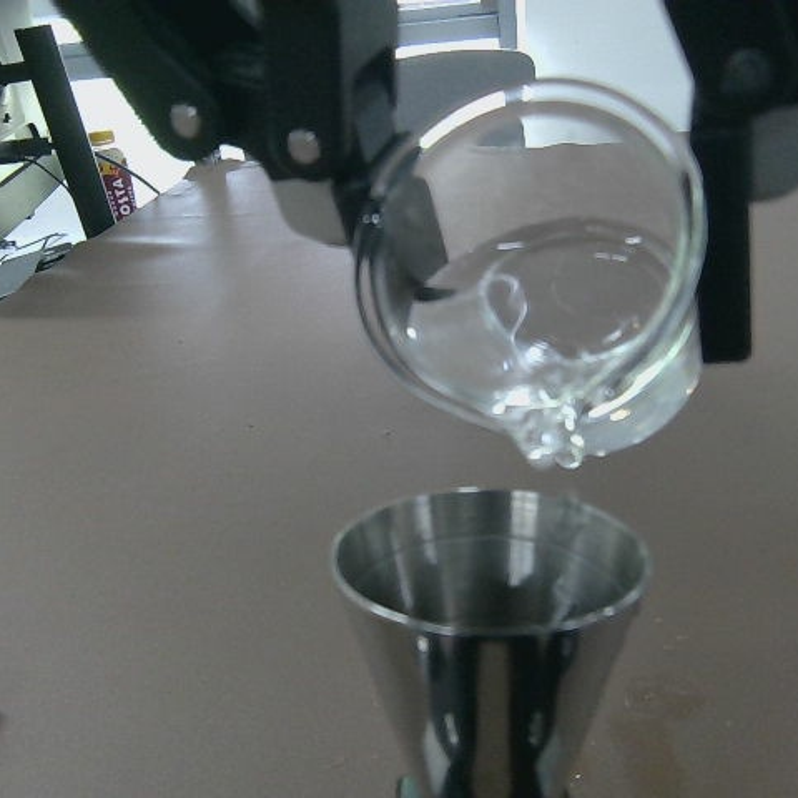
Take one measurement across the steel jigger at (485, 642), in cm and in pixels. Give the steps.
Real size ≈ 3.9 cm
Edge pixels: (359, 642), (624, 642)
Apparent size = 624 − 359 = 265 px
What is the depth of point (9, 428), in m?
0.546
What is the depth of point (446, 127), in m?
0.112
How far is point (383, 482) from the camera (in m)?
0.445
